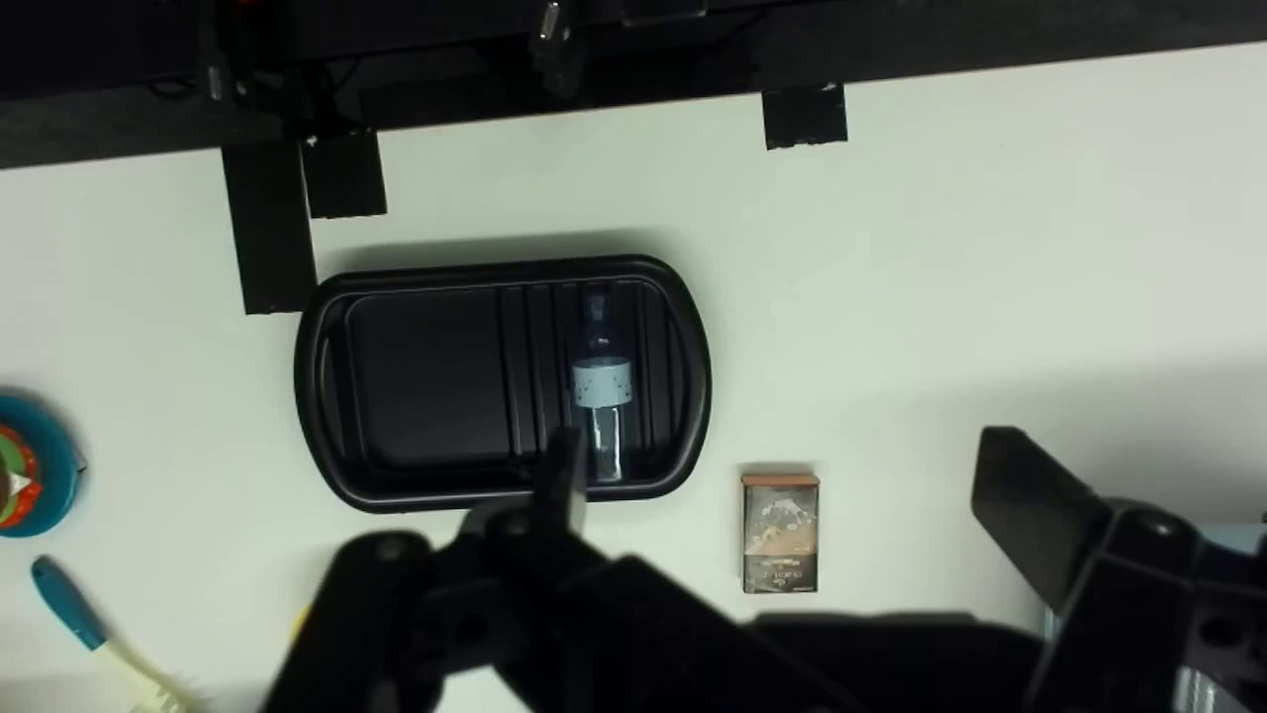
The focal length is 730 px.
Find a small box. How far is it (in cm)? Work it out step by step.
Location: (780, 535)
Opposite edges: (780, 473), (780, 592)
Size in the image = 592 - 473 = 119 px
Physical size: about 8.1 cm
Depth = focal length * physical size / size in the image = 730 * 8.1 / 119 = 49.7 cm
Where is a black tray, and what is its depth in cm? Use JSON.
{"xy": [431, 376], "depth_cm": 47.6}
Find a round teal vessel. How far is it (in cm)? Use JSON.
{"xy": [60, 474], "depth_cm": 48.1}
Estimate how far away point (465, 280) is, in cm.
45.2
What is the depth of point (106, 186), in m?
0.459
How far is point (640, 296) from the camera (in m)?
0.455
